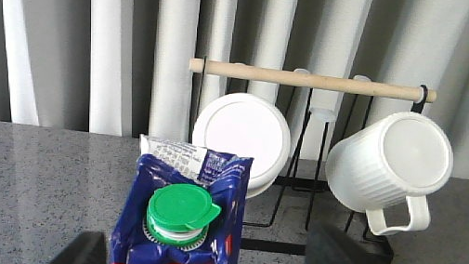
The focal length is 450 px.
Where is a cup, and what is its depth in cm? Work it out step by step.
Pixel: (396, 161)
Edges: (345, 205), (451, 148)
Apparent size = sqrt((451 - 345)^2 + (205 - 148)^2) = 120 px
Physical size: about 11.1 cm
Depth = focal length * physical size / apparent size = 450 * 11.1 / 120 = 41.6 cm
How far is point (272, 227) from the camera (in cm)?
50.2
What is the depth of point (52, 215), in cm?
48.4
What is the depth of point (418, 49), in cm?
56.6
